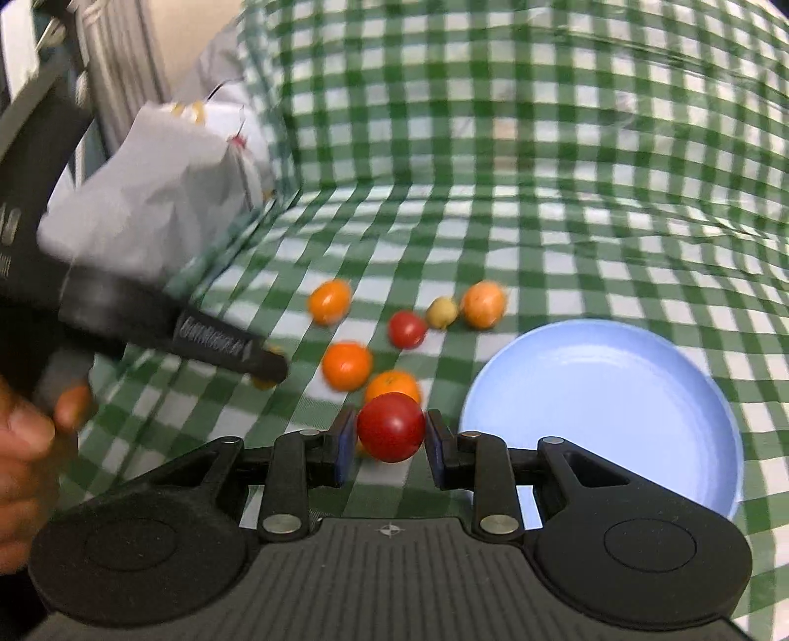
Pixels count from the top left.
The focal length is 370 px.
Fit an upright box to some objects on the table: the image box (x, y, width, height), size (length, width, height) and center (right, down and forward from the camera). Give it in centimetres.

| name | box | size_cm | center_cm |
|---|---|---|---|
| orange fruit | [461, 281, 46, 49] | [3.6, 3.0, 2.2] | [7.5, -1.2, 30.5] |

